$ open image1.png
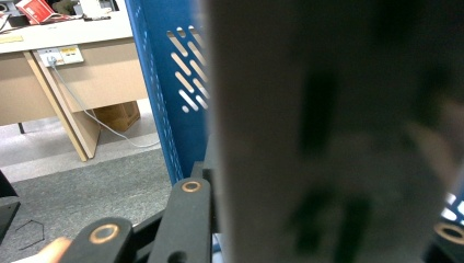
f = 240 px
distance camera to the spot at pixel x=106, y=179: 1.32m
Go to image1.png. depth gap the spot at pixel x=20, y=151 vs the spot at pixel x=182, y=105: 1.34m
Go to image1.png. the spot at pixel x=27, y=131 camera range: 1.80m
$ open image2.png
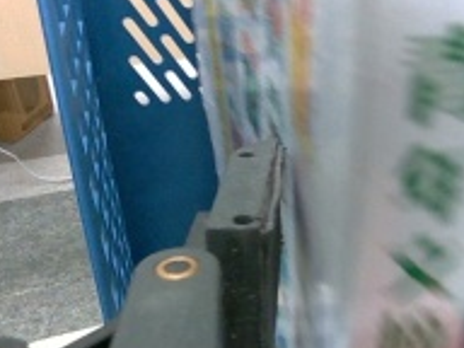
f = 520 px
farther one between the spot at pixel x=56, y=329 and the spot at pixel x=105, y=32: the spot at pixel x=56, y=329
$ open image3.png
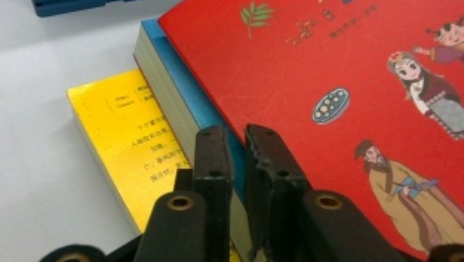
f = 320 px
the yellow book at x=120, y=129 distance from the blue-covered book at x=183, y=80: 0.04m
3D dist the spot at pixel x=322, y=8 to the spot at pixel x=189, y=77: 0.05m
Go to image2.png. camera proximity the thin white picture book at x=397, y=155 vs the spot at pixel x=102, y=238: the thin white picture book at x=397, y=155
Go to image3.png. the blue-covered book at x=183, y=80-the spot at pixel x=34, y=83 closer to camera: the blue-covered book at x=183, y=80
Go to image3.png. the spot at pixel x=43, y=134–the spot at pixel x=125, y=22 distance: 0.08m
